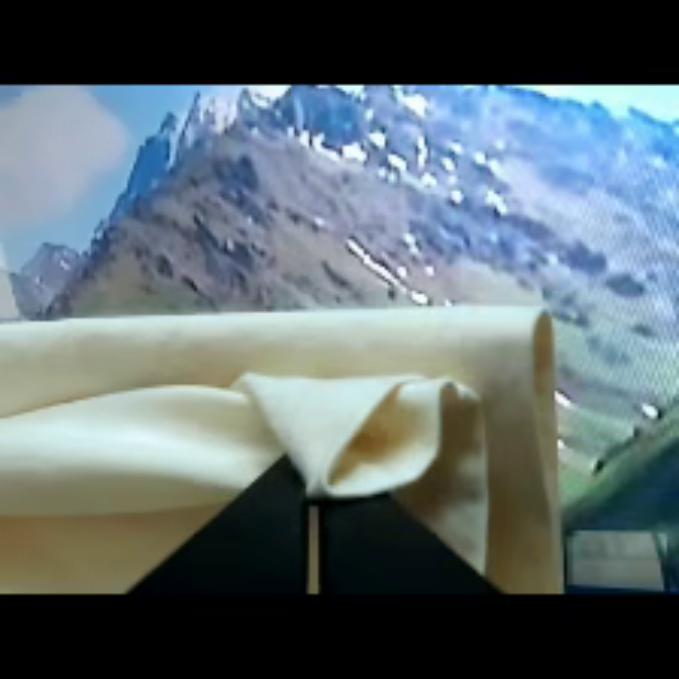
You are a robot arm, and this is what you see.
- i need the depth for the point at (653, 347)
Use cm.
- 18.3 centimeters.
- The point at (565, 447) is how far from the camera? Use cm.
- Roughly 19.6 centimeters from the viewpoint.
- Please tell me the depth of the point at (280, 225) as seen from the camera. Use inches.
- Close to 8.7 inches.
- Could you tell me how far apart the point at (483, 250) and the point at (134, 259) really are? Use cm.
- That's roughly 11.9 centimeters.
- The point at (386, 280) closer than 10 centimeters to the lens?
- no
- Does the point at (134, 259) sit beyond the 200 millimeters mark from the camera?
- yes
